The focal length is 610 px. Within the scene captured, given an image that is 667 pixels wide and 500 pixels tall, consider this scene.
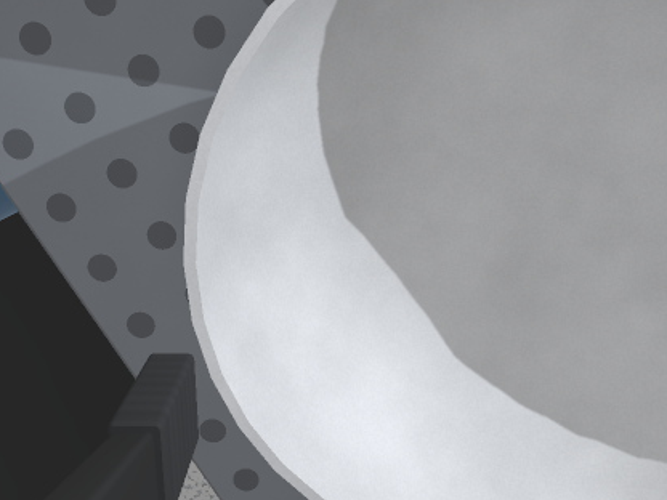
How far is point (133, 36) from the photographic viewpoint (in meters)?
0.179

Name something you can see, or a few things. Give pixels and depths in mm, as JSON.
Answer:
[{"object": "bowl", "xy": [526, 202], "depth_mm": 192}]

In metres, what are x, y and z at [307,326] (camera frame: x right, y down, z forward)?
(-0.008, 0.023, 0.187)

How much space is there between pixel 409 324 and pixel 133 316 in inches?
3.62

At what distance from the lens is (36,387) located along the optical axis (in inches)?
20.72

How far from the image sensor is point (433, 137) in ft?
0.607

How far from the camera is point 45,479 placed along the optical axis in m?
0.488

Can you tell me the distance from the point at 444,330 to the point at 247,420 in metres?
0.075

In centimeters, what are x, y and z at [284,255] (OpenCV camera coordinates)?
(-1.4, 0.2, 18.1)

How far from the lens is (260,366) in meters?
0.172

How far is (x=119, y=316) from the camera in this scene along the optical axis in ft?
0.675

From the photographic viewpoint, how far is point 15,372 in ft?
1.677

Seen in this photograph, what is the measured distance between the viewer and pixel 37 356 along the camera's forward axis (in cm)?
54.6
